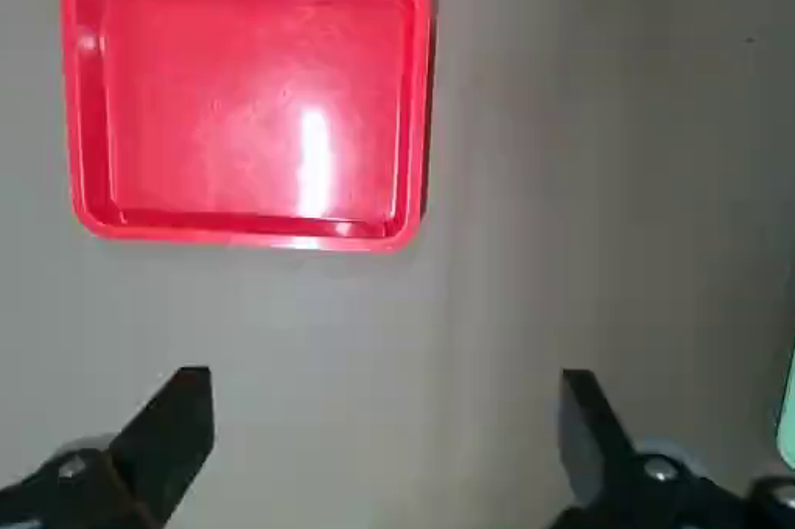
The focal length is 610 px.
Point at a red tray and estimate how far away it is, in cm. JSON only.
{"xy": [245, 92], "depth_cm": 57.8}
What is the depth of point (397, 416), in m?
0.642
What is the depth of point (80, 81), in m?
0.550
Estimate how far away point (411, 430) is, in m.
0.645
